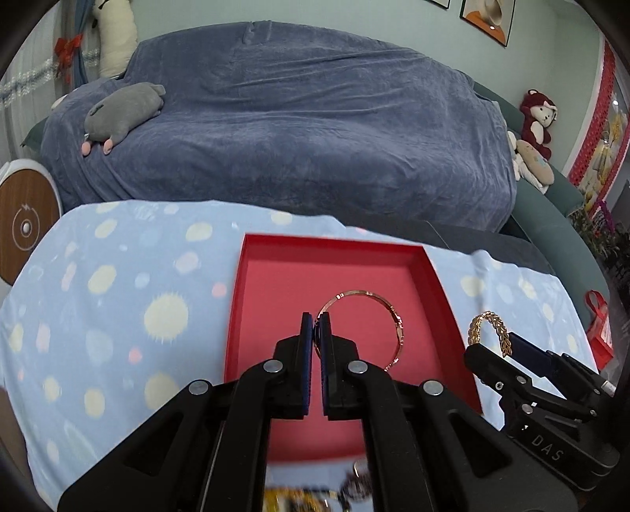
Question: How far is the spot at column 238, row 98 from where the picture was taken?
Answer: Approx. 89.3 cm.

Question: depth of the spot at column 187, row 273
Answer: Approx. 28.6 cm.

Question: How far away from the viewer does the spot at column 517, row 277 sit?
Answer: Approx. 38.5 cm.

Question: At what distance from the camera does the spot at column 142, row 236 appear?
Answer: Approx. 31.3 cm.

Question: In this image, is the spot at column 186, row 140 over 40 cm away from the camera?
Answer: Yes.

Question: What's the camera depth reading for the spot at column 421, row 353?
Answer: Approx. 25.7 cm.

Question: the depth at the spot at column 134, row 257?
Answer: Approx. 28.4 cm.

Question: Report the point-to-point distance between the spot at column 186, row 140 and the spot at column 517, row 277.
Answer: Approx. 102.9 cm.

